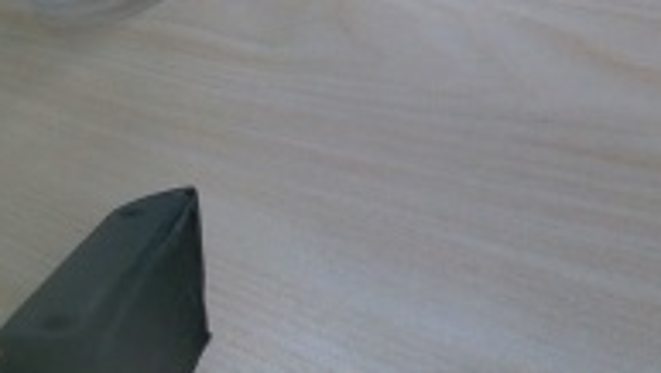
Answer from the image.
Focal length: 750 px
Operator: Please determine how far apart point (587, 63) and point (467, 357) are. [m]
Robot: 0.083 meters
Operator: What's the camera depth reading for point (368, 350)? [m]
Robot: 0.151 meters
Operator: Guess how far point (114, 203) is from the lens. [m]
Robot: 0.196 meters
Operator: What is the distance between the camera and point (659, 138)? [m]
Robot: 0.163 meters
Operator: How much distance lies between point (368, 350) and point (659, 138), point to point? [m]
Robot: 0.080 meters
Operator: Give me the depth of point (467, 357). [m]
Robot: 0.144 meters
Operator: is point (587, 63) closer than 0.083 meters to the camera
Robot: nope
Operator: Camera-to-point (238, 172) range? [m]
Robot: 0.191 meters
